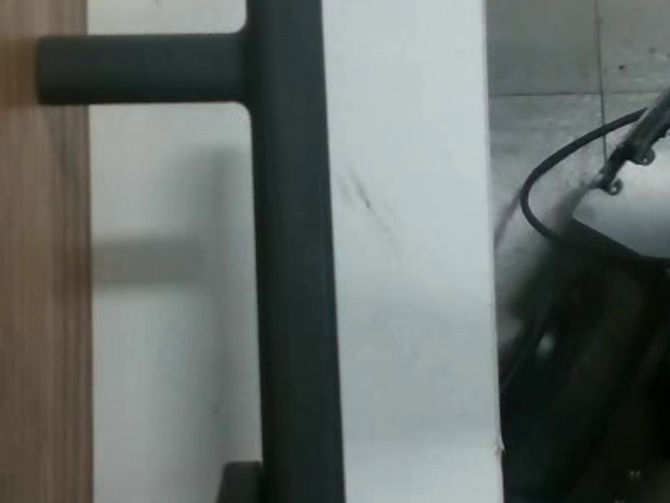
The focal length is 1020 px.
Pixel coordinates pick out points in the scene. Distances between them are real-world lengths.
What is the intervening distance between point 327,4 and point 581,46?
0.650 m

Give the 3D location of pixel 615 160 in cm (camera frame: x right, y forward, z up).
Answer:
(19.6, 72.4, 6.3)

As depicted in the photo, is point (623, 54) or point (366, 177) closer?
point (366, 177)

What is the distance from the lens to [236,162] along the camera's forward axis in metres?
0.272

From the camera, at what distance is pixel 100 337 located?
0.260 m

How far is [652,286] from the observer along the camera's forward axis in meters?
0.701

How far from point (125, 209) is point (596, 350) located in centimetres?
48.3

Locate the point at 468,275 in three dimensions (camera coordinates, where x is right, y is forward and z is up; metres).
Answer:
(0.035, 0.269, -0.006)

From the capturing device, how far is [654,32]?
89.5cm

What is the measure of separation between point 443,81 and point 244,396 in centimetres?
10.0

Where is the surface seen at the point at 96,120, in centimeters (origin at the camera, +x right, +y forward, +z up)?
(-6.3, 27.1, 3.5)

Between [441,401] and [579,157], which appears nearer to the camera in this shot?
[441,401]

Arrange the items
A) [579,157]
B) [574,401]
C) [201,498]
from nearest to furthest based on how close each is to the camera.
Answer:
[201,498]
[574,401]
[579,157]

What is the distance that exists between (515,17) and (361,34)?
643mm

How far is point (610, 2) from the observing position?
2.948 ft

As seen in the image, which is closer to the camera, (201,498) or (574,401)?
(201,498)

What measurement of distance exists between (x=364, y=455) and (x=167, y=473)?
5.0 centimetres

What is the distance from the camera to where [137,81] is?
0.176 metres

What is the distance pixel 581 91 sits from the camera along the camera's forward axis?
880 mm

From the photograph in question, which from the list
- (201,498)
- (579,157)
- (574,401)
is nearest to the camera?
(201,498)

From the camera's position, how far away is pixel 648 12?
35.36 inches

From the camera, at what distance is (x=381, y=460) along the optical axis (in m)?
0.259

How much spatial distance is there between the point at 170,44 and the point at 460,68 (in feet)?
0.399
